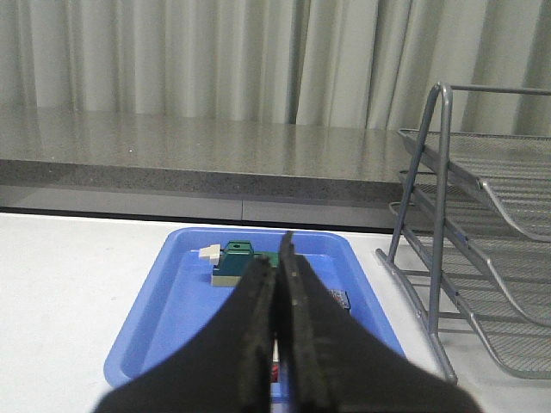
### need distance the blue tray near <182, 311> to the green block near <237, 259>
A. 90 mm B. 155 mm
A. 90 mm

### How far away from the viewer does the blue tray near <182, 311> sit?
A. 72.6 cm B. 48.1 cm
B. 48.1 cm

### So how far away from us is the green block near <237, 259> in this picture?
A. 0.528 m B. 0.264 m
A. 0.528 m

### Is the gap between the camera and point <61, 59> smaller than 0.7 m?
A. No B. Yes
A. No

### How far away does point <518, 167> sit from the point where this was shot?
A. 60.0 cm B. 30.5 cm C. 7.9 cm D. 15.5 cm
A. 60.0 cm

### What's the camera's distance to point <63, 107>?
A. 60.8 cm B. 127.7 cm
B. 127.7 cm

